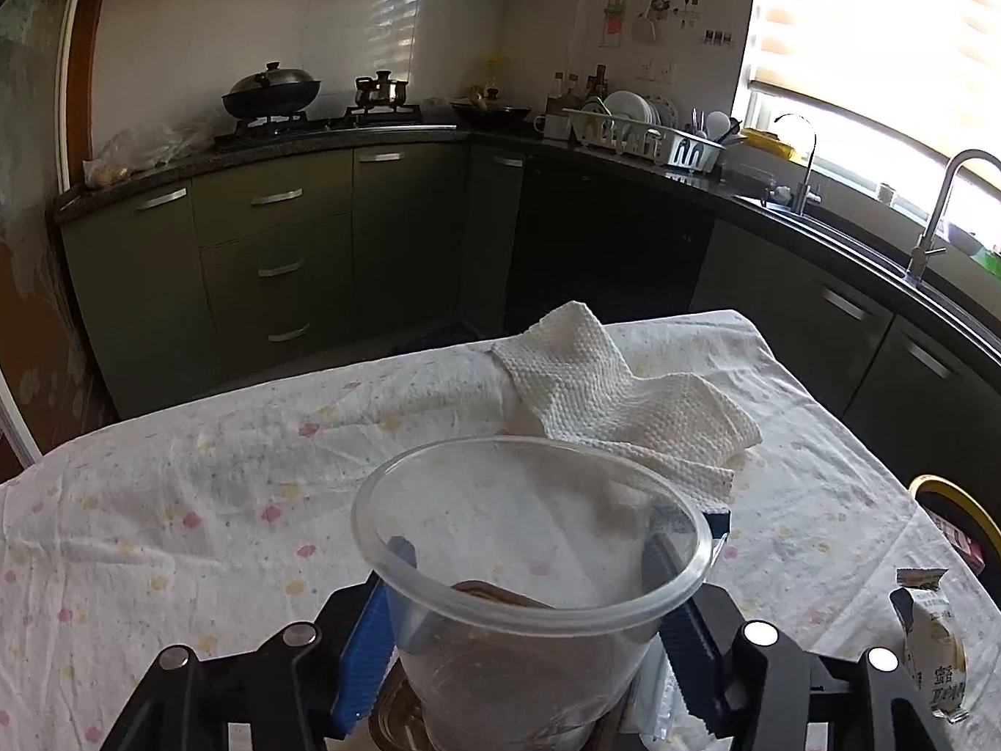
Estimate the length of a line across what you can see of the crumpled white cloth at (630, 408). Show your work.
Real size ≈ 16.2 cm
Edges: (493, 343), (737, 459)
Size in pixels = √((737 − 493)² + (459 − 343)²) = 270 px
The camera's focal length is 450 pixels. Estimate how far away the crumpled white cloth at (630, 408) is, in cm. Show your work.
Depth = focal length × real size ÷ size in pixels = 450 × 16.2 ÷ 270 = 27.0 cm
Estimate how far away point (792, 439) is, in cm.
28.5
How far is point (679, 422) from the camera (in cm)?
24.1
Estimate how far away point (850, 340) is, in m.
0.64
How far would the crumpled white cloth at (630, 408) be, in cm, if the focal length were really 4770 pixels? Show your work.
Depth = focal length × real size ÷ size in pixels = 4770 × 16.2 ÷ 270 = 286.2 cm
